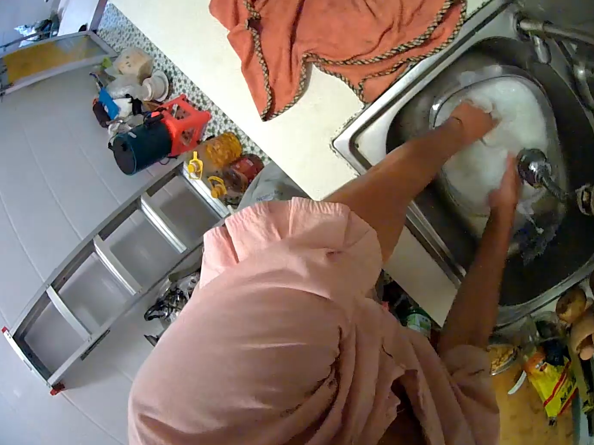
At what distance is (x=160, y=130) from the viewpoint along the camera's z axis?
1.13 metres

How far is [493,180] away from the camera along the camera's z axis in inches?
15.42

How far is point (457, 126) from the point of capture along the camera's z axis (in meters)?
0.36

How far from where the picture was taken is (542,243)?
432 millimetres

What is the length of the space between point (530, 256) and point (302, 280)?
0.65 meters

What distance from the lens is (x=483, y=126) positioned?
37.7 cm

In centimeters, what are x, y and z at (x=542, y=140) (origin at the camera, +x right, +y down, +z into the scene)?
(46.0, -14.3, 31.6)

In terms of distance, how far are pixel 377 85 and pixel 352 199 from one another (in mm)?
184

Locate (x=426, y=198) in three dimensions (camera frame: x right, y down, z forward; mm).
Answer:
(263, -47, 495)

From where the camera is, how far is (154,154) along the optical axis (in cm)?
113.0

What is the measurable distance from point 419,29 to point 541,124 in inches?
12.40

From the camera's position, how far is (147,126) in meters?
1.07

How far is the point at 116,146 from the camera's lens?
1039mm

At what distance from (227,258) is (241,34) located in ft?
1.10

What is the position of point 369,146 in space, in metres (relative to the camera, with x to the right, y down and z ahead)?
(0.109, -0.113, 0.376)

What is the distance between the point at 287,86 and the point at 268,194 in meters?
0.27

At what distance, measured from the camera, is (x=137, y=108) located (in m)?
1.27
